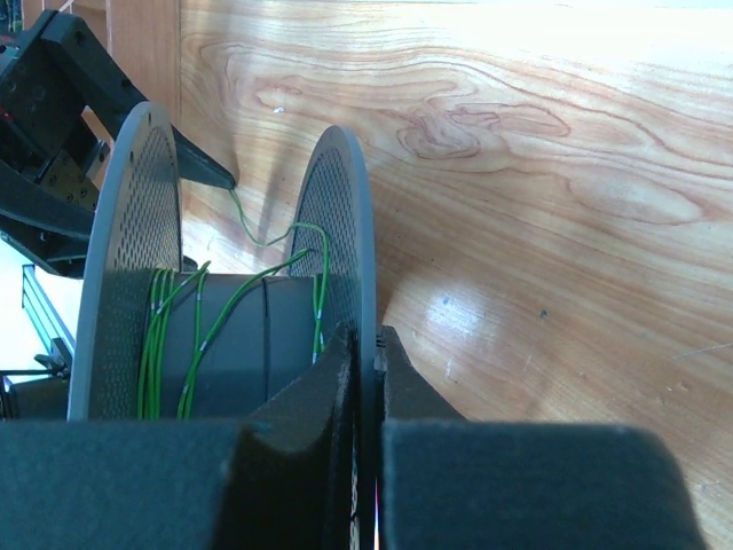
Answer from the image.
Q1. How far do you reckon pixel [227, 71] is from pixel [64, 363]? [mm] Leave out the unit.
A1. 527

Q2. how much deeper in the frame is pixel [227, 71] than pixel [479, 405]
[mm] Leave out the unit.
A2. 126

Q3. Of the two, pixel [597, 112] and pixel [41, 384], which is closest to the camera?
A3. pixel [597, 112]

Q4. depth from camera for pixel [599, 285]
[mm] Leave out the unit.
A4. 167

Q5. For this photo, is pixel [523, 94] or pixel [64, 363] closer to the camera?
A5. pixel [523, 94]

